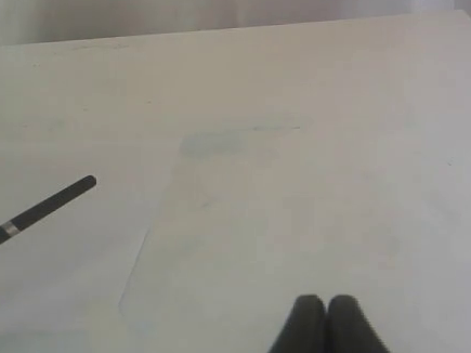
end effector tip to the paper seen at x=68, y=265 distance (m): 0.291
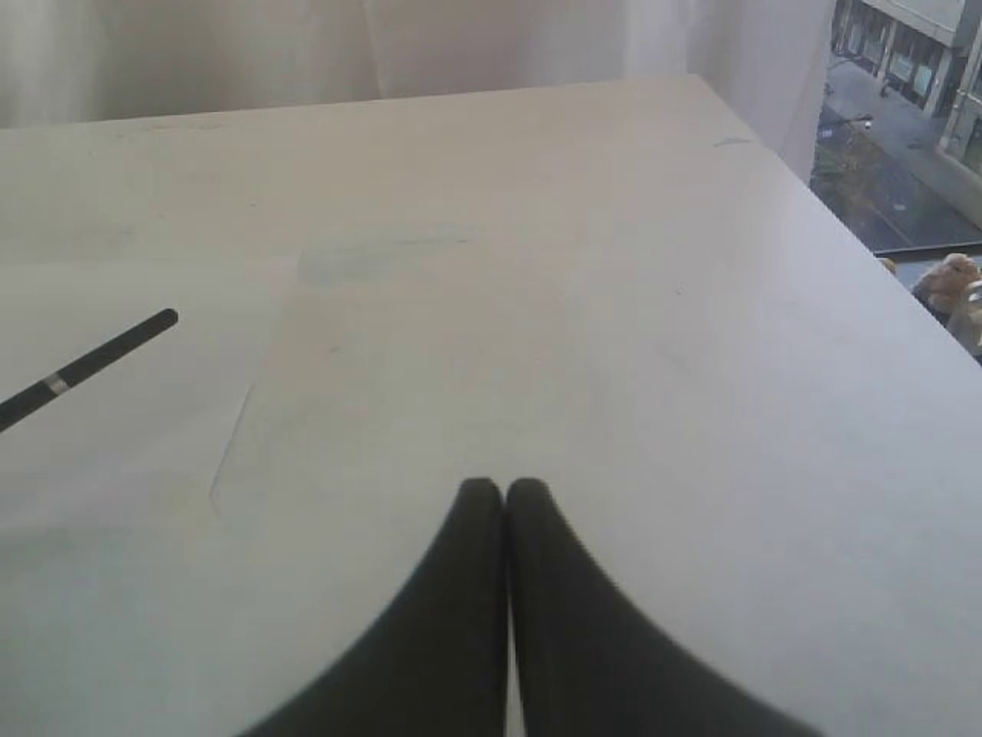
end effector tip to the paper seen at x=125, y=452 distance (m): 0.287
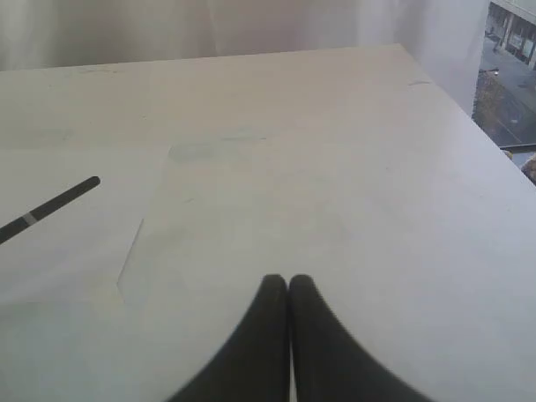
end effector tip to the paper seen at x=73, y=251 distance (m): 0.291
